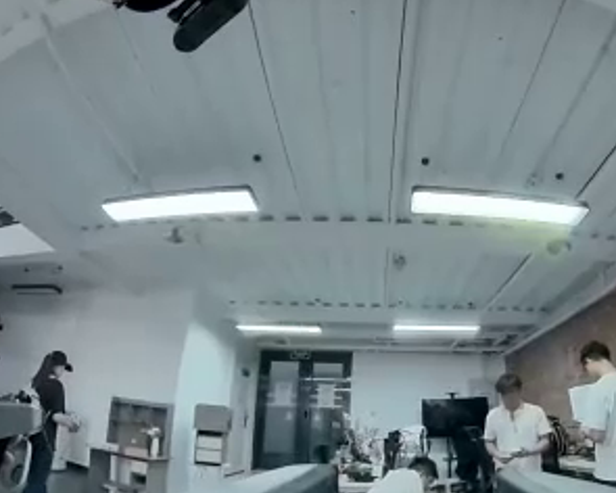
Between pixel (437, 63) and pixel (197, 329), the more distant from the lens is pixel (197, 329).
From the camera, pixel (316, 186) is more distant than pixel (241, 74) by 0.73 metres.
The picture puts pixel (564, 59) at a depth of 1.26 metres.
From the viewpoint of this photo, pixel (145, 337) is 4.13 metres away.
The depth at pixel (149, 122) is 2.23 metres.
